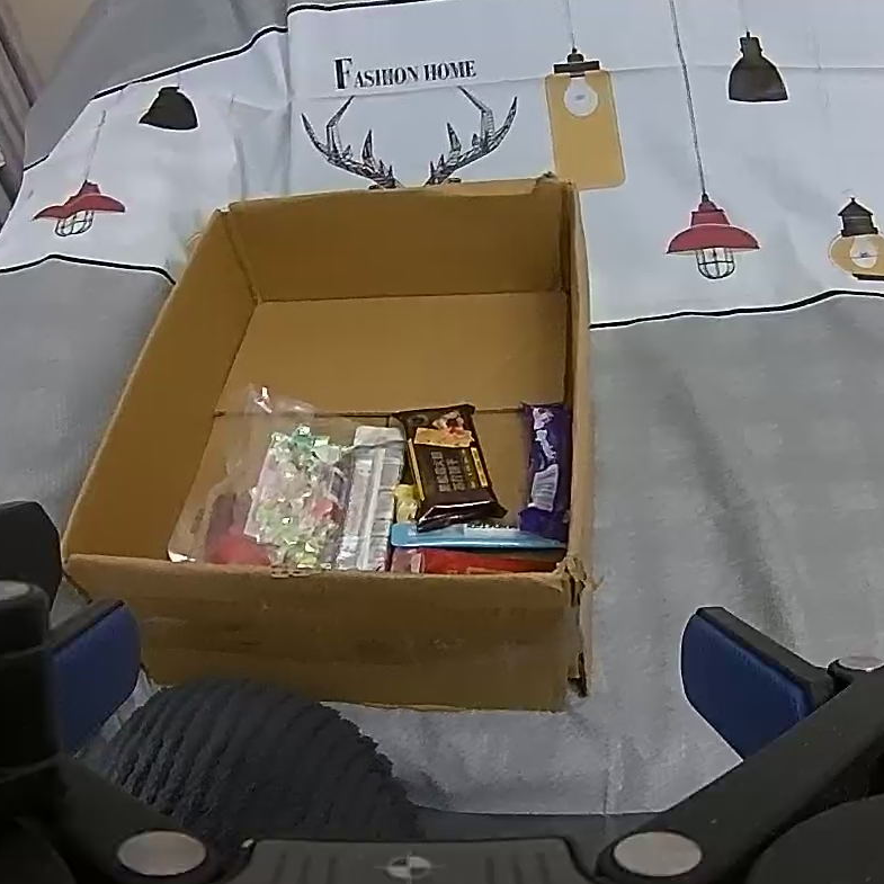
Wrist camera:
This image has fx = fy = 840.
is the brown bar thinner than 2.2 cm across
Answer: No.
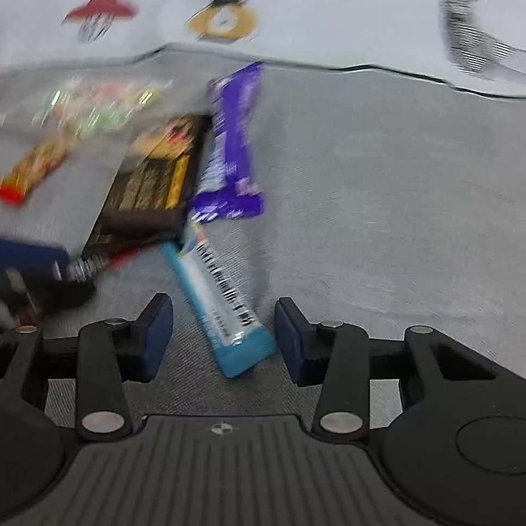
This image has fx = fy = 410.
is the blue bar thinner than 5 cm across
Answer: Yes.
